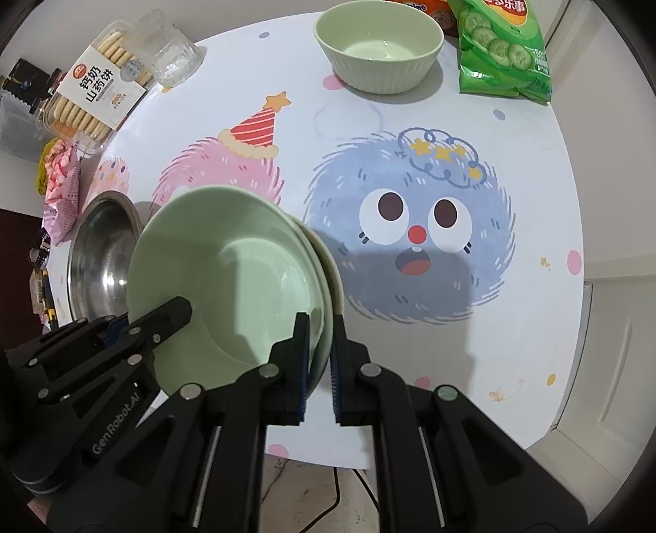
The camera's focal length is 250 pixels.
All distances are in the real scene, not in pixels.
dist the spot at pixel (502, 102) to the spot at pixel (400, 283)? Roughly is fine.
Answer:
About 225 millimetres
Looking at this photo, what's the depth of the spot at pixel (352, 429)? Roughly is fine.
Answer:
About 177 millimetres
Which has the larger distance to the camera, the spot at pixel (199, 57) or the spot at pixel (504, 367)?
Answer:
The spot at pixel (199, 57)
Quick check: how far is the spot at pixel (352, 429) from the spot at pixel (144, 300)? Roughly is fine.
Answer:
About 187 millimetres
